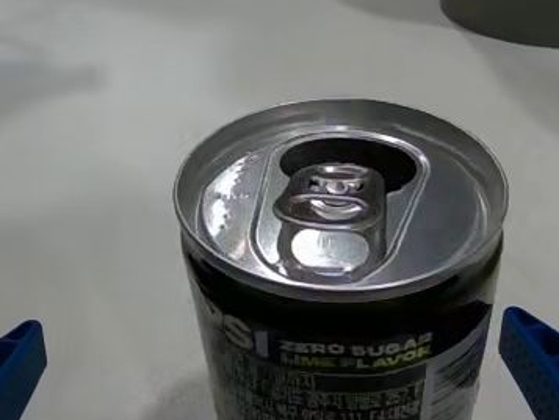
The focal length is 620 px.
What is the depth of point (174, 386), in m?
0.182
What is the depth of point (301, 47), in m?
0.401
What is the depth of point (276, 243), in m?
0.085
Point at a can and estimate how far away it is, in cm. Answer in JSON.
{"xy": [345, 298], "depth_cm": 7.7}
